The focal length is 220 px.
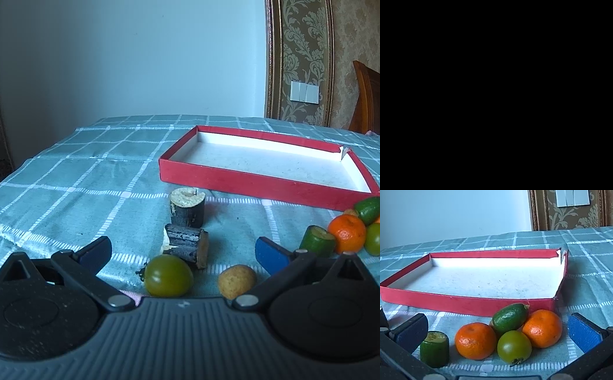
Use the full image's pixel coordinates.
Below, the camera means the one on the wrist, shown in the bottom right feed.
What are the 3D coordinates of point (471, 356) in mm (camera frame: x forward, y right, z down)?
(225, -27, 77)

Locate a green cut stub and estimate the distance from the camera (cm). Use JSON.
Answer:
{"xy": [434, 349], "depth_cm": 22.2}

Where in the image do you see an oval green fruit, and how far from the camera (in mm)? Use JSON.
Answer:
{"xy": [510, 317], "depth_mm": 234}

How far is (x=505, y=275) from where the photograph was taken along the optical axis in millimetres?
424

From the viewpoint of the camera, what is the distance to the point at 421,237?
982mm

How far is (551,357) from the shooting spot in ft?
0.722

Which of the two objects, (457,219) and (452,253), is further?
(457,219)

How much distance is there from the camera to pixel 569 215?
0.951 meters

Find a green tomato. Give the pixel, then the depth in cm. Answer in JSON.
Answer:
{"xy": [514, 346], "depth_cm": 21.1}

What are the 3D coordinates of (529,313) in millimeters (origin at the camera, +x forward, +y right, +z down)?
(269, 41, 36)

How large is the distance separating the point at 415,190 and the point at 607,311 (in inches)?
37.18

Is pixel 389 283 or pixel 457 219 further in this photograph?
pixel 457 219

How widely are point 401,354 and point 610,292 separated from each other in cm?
32.5

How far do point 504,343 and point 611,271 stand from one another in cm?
28.5

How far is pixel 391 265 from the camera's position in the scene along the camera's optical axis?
0.602 meters

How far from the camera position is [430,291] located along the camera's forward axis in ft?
1.318

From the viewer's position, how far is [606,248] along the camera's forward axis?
1.638ft

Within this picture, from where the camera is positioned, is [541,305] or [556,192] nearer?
[541,305]

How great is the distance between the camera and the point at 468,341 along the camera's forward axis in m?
0.224

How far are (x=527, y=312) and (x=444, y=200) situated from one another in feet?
2.797
